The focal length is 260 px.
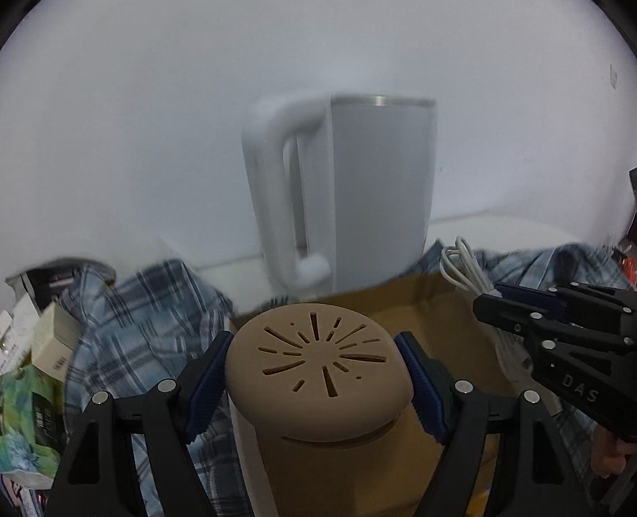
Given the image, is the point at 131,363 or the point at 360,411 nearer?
the point at 360,411

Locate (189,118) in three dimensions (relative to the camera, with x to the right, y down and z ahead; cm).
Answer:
(-14.2, -15.7, 22.6)

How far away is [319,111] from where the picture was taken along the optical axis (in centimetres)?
16.3

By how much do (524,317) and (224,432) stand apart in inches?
8.45

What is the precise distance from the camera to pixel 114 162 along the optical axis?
0.719ft

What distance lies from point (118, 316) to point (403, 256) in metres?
0.279

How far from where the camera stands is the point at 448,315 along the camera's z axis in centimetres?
22.6

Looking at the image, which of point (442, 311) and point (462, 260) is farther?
point (442, 311)

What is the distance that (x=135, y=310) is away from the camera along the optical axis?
0.615 feet

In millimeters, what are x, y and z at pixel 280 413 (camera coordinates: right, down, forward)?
(-12, 47, 67)

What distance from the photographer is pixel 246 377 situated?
79 mm

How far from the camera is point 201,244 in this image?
12.72 inches

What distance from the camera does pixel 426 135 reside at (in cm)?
19.1

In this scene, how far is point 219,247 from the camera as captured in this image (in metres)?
0.335

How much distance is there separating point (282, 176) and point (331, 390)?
13.9 centimetres

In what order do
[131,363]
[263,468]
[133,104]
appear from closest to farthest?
[263,468] → [131,363] → [133,104]

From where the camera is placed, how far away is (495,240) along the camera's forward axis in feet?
1.196

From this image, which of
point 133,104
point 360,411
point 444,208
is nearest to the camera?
point 360,411

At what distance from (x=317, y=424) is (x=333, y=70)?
12.37 inches

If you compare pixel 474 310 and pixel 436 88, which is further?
pixel 436 88

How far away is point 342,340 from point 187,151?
269 mm

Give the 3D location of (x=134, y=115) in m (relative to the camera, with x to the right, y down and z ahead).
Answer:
(-0.206, -0.164, 0.199)

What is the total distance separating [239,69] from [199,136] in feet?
0.292
